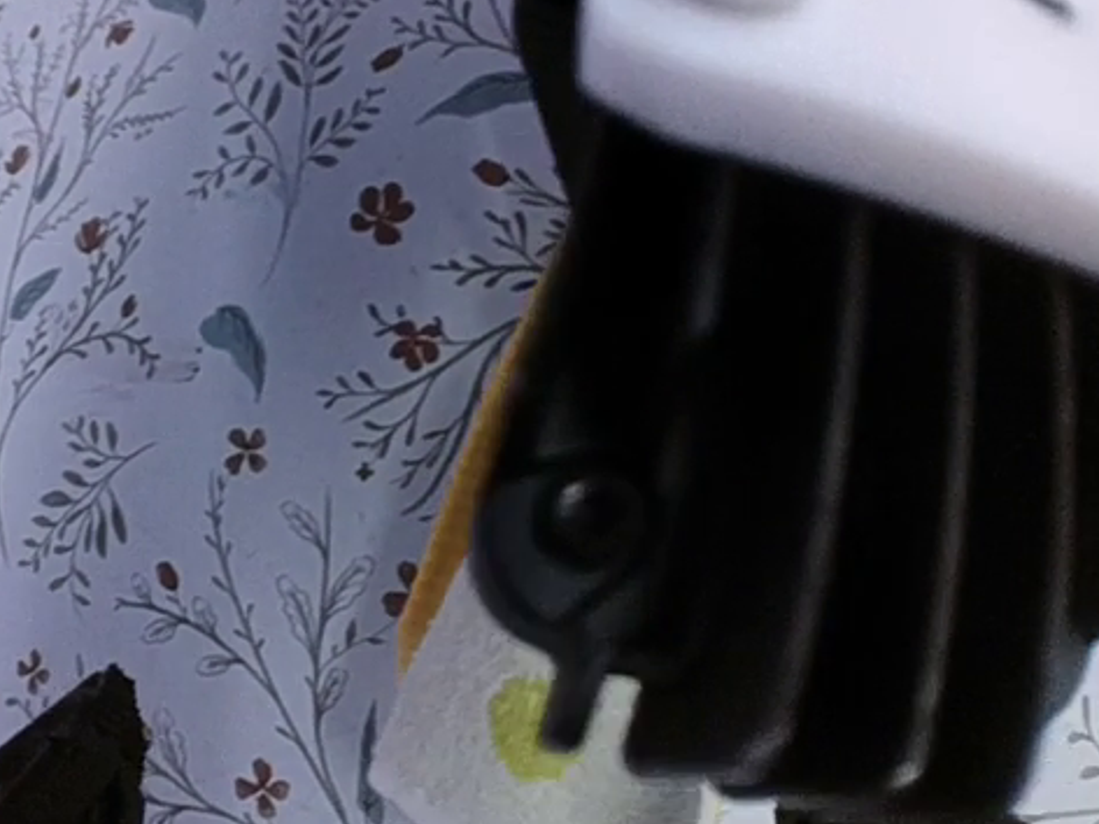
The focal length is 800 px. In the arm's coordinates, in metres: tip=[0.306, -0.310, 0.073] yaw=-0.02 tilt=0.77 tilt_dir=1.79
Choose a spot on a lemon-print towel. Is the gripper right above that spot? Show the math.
Lemon-print towel: pixel (539, 818)
Where the gripper would land: (534, 662)
Error right in the image ≈ 0.008 m
Error up in the image ≈ -0.018 m
Image right, in the arm's axes = (cos(yaw), sin(yaw)) = (cos(-0.02), sin(-0.02)) = (1.000, -0.020)
Image up, in the arm's axes = (-sin(yaw), cos(yaw)) = (0.020, 1.000)
Move = error right × image right + error up × image up = 0.008 × (1.000, -0.020) + (-0.018) × (0.020, 1.000) = (0.008, -0.018) m
Target = tip + move = (0.306, -0.310) + (0.008, -0.018) = (0.314, -0.328) m
Distance to move = √(0.008² + (-0.018)²) = 0.01970 m
Lined up (within 0.02 m)? 0.01970 < 0.02, so yes
